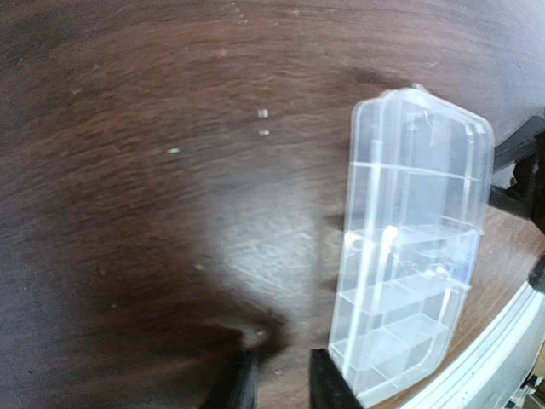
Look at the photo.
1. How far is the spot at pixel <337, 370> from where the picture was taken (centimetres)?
Roughly 7.5 cm.
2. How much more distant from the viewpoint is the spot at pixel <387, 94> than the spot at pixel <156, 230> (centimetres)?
Roughly 2.5 cm.
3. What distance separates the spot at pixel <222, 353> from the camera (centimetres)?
Roughly 9.1 cm.
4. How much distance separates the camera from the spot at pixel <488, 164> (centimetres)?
Roughly 12.2 cm.
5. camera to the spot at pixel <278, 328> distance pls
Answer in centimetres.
Roughly 9.8 cm.
